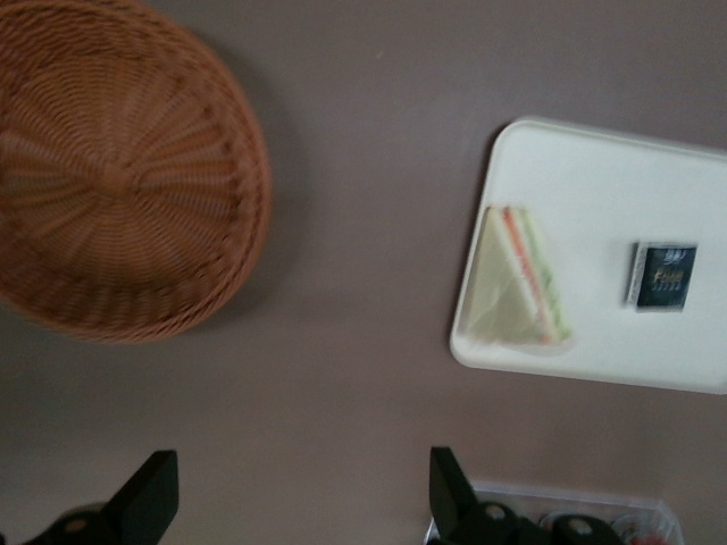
(1) Distance of the tray at pixel column 682, row 192 from the lens? If something is missing from the image, reply "absent".
Solution: ~18.4 inches.
